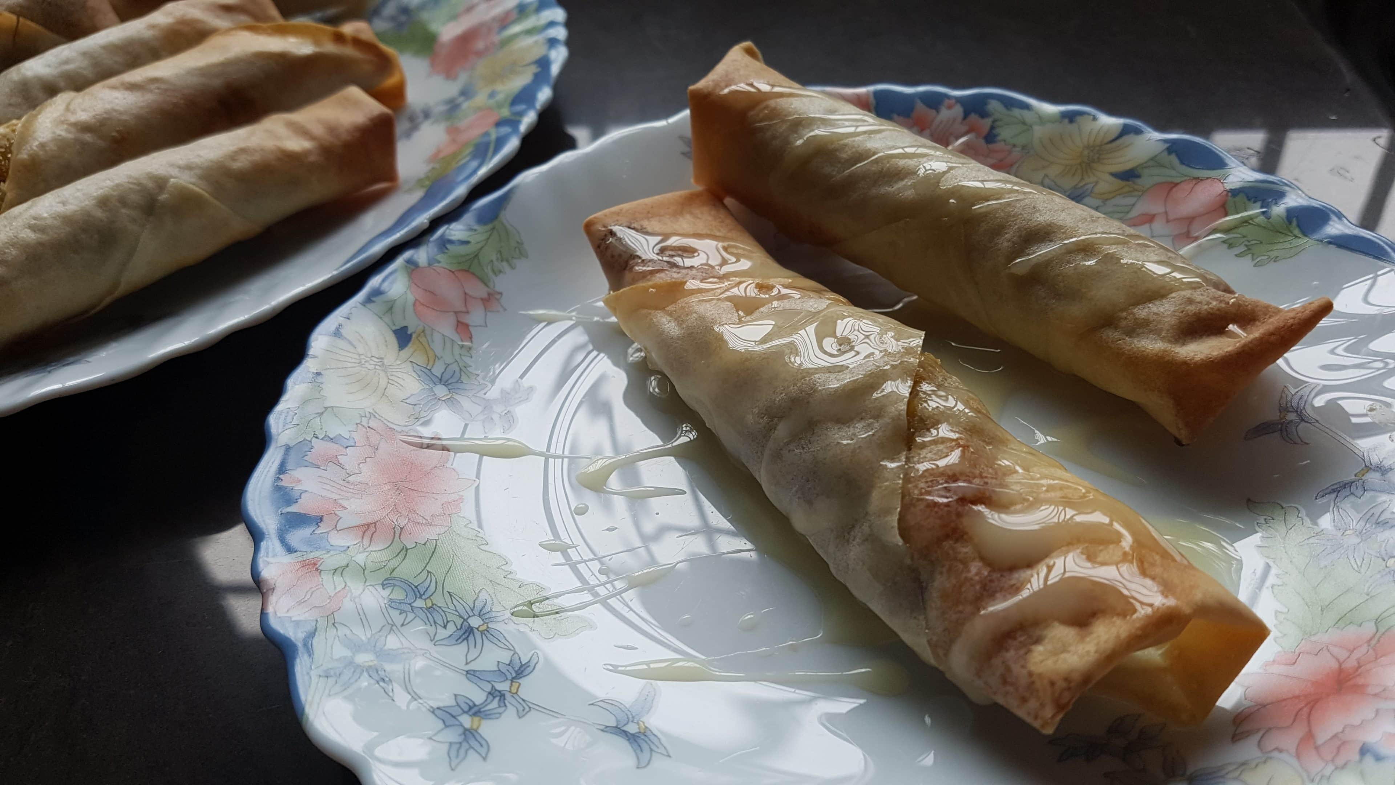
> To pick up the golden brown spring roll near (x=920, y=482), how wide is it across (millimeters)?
It measures about 31 mm.
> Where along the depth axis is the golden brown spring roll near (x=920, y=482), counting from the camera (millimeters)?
I'd say 171 mm.
